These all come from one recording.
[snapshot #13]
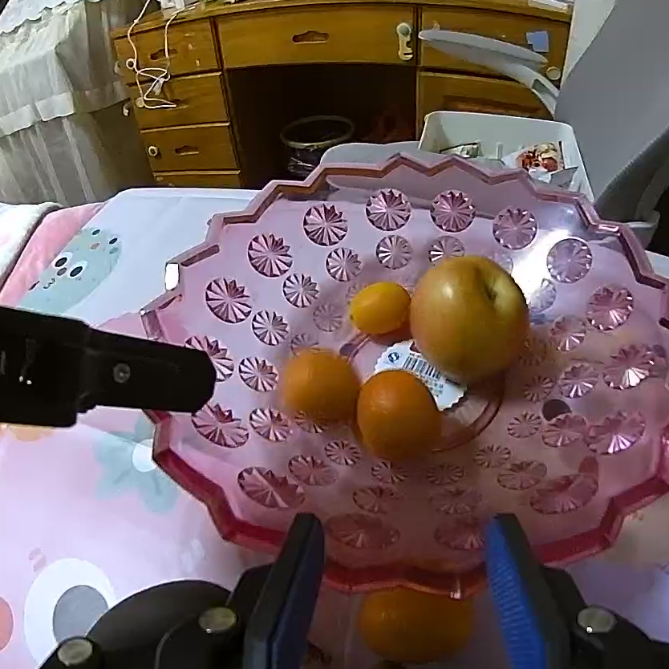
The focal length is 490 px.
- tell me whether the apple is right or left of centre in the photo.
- Right.
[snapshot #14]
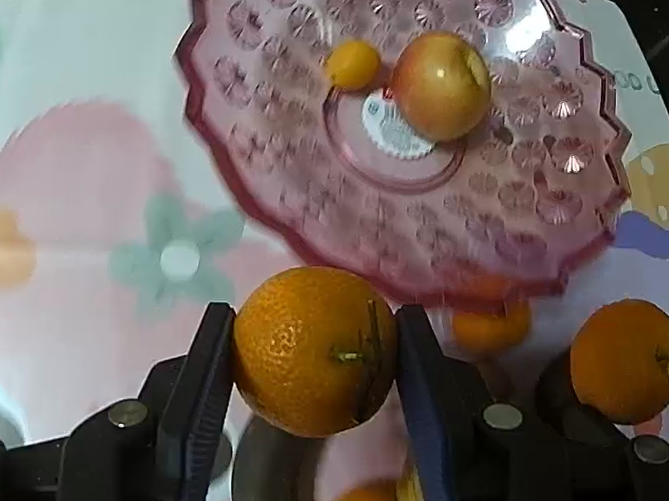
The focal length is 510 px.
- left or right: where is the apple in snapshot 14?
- Right.
